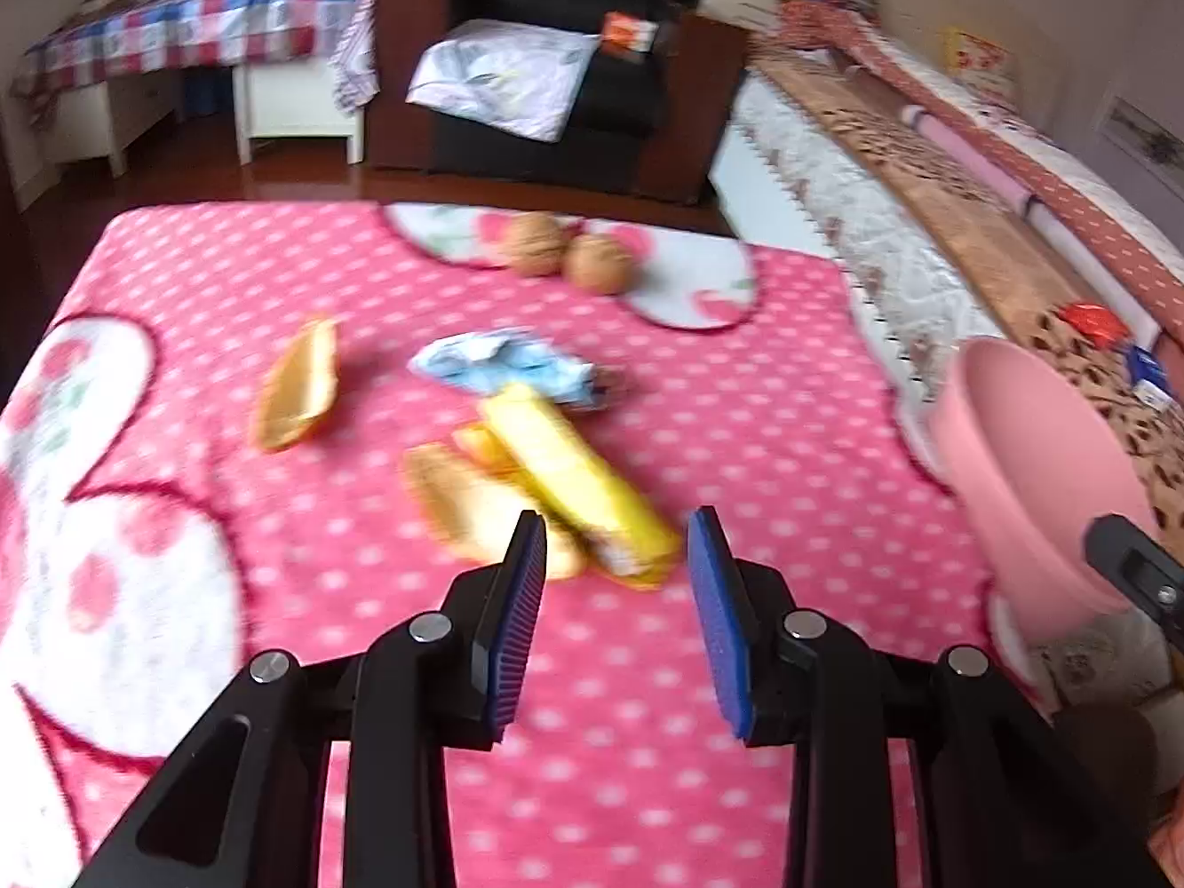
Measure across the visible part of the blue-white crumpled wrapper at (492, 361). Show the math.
Actual size ≈ 7.8 cm
Edge pixels: (418, 352), (598, 376)
Size in pixels = √((598 − 418)² + (376 − 352)²) = 182 px
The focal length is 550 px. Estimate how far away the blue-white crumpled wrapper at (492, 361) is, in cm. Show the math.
Distance from the camera = focal length × actual size ÷ size in pixels = 550 × 7.8 ÷ 182 = 23.6 cm
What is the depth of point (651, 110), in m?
1.22
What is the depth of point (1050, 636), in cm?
22.8
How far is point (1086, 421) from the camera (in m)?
0.33
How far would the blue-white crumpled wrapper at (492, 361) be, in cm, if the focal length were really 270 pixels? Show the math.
Distance from the camera = focal length × actual size ÷ size in pixels = 270 × 7.8 ÷ 182 = 11.6 cm
